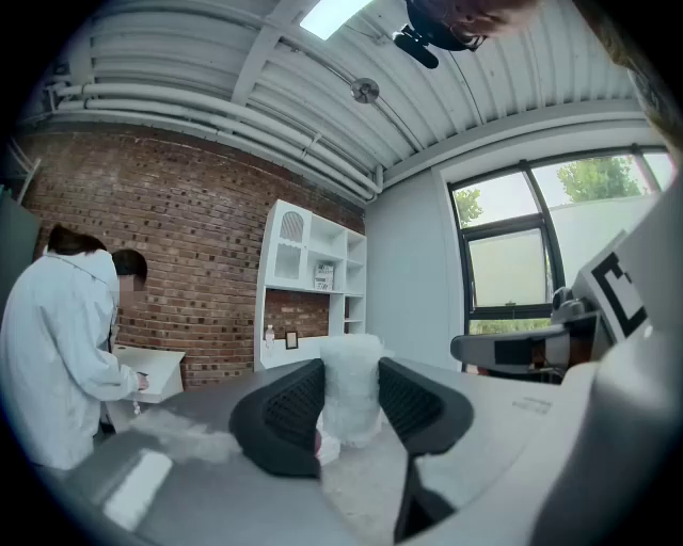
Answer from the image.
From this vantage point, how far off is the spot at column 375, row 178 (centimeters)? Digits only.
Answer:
181.0
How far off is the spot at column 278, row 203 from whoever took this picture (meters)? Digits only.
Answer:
1.073
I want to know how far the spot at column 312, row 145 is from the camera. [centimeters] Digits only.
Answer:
116.3
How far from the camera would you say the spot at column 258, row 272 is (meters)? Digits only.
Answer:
1.199
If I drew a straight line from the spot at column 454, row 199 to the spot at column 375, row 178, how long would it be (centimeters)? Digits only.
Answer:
97.6
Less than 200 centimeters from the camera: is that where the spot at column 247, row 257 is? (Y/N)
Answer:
Y.
